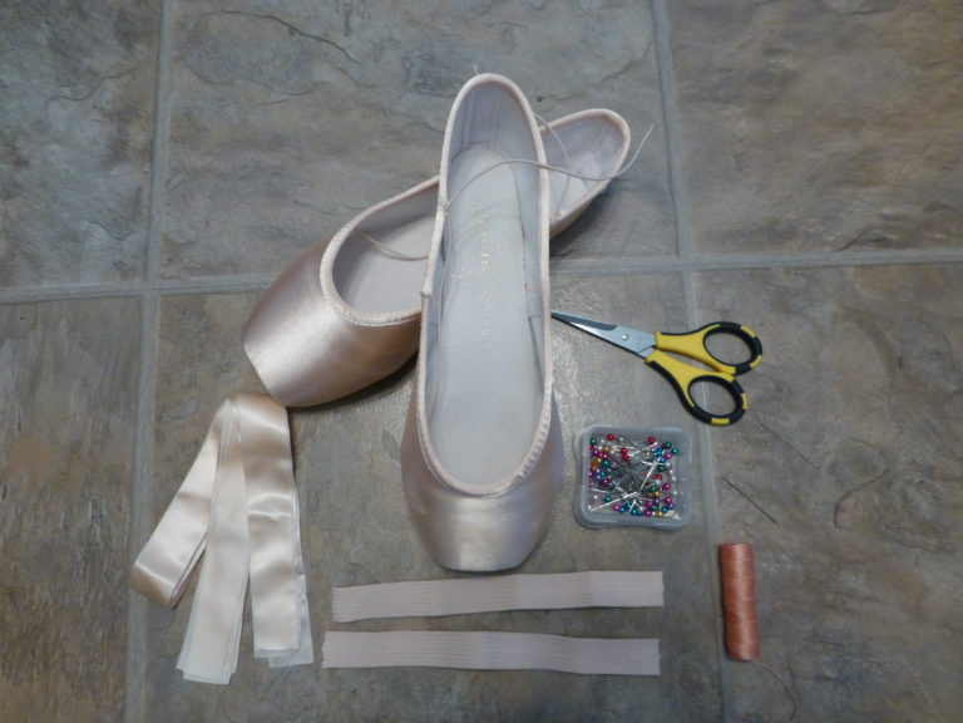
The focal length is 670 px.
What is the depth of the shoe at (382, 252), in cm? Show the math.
Opposite edges: (259, 381), (623, 117)
Real span across the view ≈ 24.5 cm
Span in the image = √((623 − 259)² + (381 − 117)²) = 450 px
Depth = focal length × real span / span in the image = 670 × 24.5 / 450 = 36.5 cm
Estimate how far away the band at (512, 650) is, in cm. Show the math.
Opposite edges: (321, 646), (661, 655)
Real span across the view ≈ 17.8 cm
Span in the image = √((661 − 321)² + (655 − 646)²) = 340 px
Depth = focal length × real span / span in the image = 670 × 17.8 / 340 = 35.1 cm
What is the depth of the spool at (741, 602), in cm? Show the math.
Opposite edges: (735, 543), (742, 662)
Real span across the view ≈ 6.1 cm
Span in the image = √((742 − 735)² + (662 − 543)²) = 119 px
Depth = focal length × real span / span in the image = 670 × 6.1 / 119 = 34.3 cm
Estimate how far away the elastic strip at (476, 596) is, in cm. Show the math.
Opposite edges: (331, 603), (663, 586)
Real span across the view ≈ 17.7 cm
Span in the image = √((663 − 331)² + (603 − 586)²) = 332 px
Depth = focal length × real span / span in the image = 670 × 17.7 / 332 = 35.7 cm
